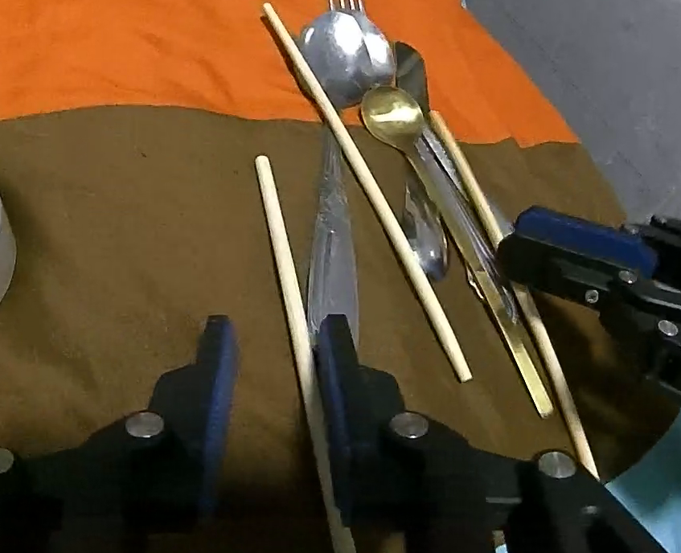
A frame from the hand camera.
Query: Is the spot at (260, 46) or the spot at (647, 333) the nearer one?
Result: The spot at (647, 333).
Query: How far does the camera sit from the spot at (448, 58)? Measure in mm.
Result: 269 mm.
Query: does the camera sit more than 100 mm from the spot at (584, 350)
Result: Yep.
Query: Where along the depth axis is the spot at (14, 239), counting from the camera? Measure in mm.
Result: 118 mm.
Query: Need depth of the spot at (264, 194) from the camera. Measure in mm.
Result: 159 mm.
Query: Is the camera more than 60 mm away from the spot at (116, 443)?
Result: Yep.
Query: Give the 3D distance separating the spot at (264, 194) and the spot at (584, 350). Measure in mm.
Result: 140 mm.
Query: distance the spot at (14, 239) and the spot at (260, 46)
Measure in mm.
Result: 142 mm.
